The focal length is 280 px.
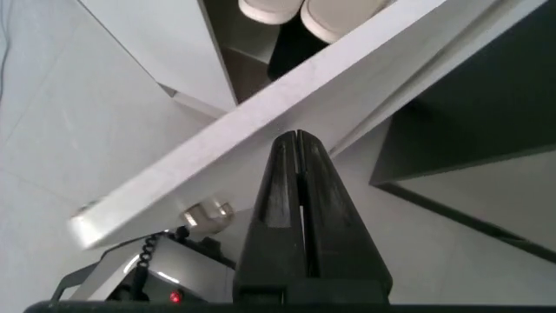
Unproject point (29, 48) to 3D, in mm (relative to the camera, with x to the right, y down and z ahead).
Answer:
(-915, -394, 1058)

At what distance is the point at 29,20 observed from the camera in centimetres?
107.0

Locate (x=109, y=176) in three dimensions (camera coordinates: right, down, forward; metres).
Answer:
(-0.587, 0.079, 1.001)

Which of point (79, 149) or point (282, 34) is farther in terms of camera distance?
point (79, 149)

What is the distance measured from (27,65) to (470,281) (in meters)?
1.746

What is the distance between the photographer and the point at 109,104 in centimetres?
101.7

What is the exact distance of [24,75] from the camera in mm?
1046

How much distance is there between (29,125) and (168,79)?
631 millimetres

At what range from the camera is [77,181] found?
1.005 metres

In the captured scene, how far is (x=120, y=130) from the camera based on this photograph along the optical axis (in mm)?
1008

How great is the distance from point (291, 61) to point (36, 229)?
107.6 centimetres

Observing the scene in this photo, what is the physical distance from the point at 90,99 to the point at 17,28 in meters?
0.412

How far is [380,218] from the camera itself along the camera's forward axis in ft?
3.145

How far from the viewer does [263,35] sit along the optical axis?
62.3 centimetres

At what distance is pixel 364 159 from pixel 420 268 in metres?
0.408

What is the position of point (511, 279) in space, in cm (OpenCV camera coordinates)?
(78.5, 41.8, 92.3)

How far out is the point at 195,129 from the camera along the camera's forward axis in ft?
3.252

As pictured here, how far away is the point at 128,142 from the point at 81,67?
337 mm

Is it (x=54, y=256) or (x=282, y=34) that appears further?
(x=54, y=256)

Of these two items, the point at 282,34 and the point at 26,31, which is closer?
the point at 282,34

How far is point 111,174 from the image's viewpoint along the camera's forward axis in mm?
1001
